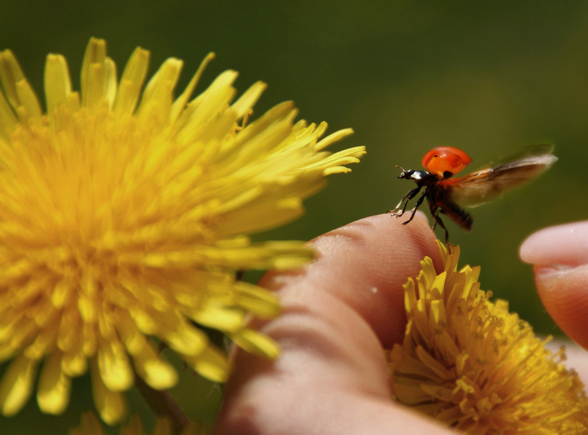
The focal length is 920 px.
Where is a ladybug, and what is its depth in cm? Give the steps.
Position in the image: (468, 183)
Endpoints: (387, 212), (557, 158)
Size in pixels = sqrt((557 - 387)**2 + (212 - 158)**2) = 178 px
True size ~ 1.6 cm
Distance = focal length * true size / size in pixels = 920 * 1.6 / 178 = 8.3 cm
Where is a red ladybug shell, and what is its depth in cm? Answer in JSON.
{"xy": [445, 161], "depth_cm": 8.4}
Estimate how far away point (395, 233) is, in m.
0.084
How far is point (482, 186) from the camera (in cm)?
8.2
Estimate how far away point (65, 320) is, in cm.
6.3
